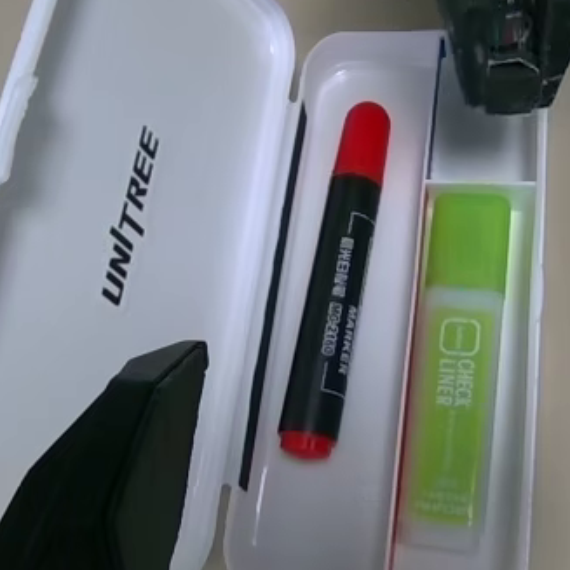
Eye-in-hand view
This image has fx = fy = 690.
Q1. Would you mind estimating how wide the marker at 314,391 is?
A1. Roughly 1.7cm.

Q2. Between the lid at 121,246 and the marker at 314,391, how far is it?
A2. Roughly 6.9cm.

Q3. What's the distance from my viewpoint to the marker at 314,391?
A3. Roughly 20.8cm.

